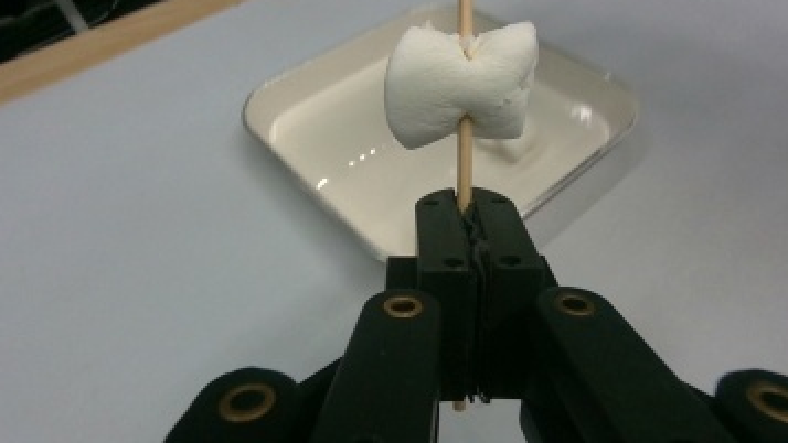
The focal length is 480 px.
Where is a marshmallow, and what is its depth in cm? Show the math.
Pixel: (444, 87)
Edge pixels: (384, 89), (529, 83)
Size in the image = √((529 − 384)² + (89 − 83)²) = 145 px
True size ≈ 3.2 cm
Depth = focal length × true size ÷ size in the image = 480 × 3.2 ÷ 145 = 10.6 cm
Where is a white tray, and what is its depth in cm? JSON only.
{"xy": [312, 113], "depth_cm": 25.8}
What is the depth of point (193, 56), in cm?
30.5
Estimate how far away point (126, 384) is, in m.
0.17
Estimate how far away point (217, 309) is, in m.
0.19
